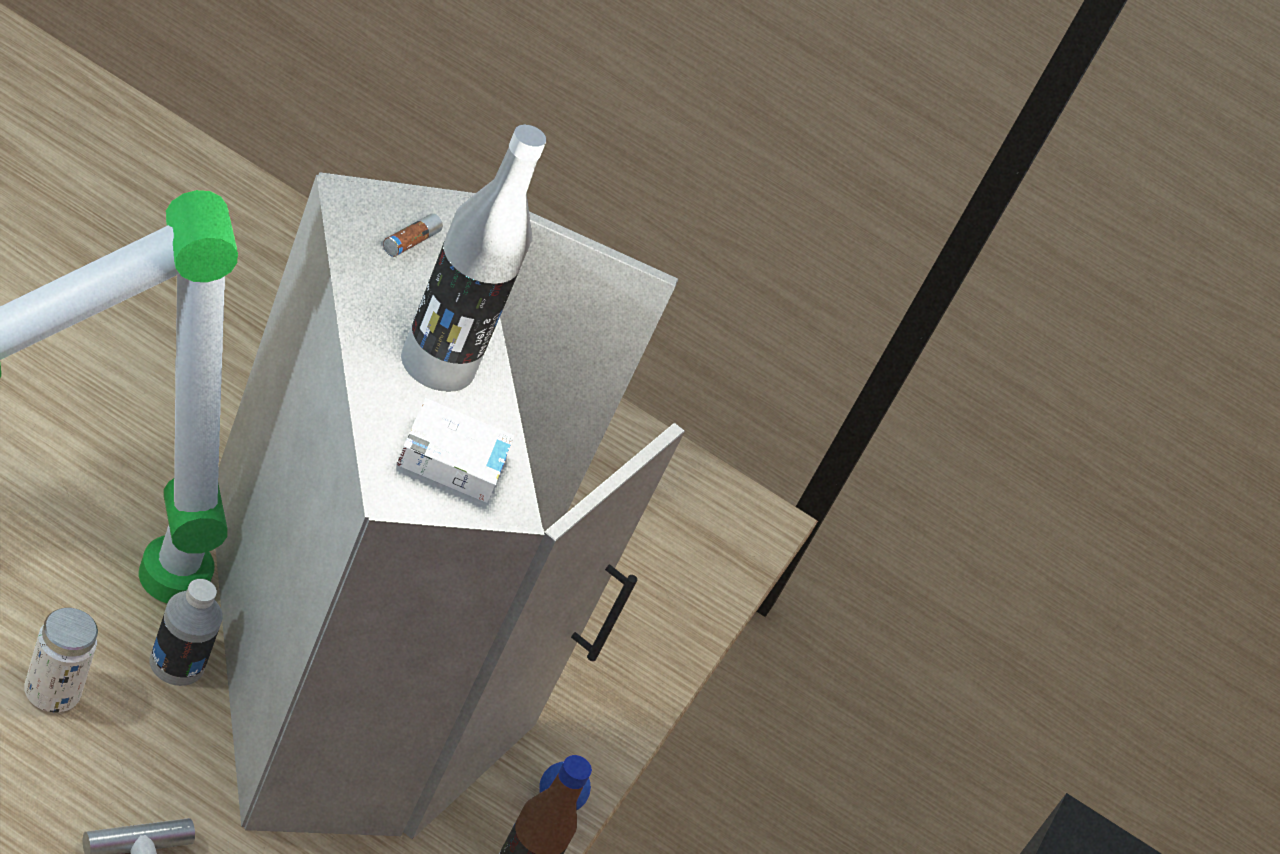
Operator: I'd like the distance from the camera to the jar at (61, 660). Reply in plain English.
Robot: In camera coordinates, the jar at (61, 660) has a depth of 8.7 ft.
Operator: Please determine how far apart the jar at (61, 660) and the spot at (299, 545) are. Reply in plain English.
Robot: The distance from the jar at (61, 660) to the spot at (299, 545) is 1.0 ft.
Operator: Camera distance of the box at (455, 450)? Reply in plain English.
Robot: Along the camera's viewing axis, the box at (455, 450) is 7.9 ft out.
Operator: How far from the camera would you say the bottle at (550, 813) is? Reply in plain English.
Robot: Along the camera's viewing axis, the bottle at (550, 813) is 8.6 ft out.
